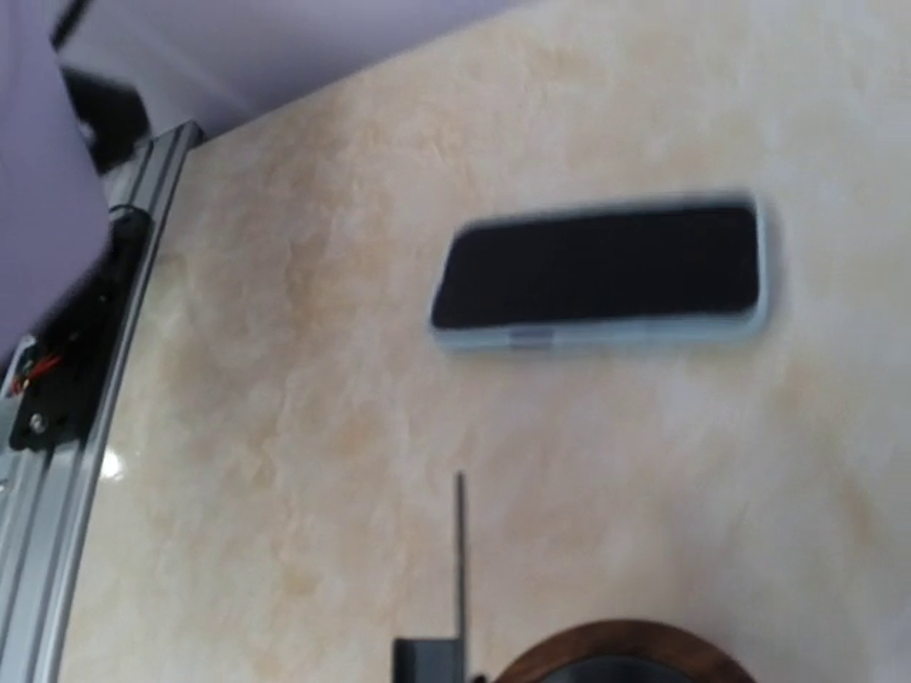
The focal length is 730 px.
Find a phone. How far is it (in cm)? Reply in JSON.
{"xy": [656, 269], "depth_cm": 29.9}
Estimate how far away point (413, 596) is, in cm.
27.2
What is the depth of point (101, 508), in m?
0.37
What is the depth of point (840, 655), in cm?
20.2
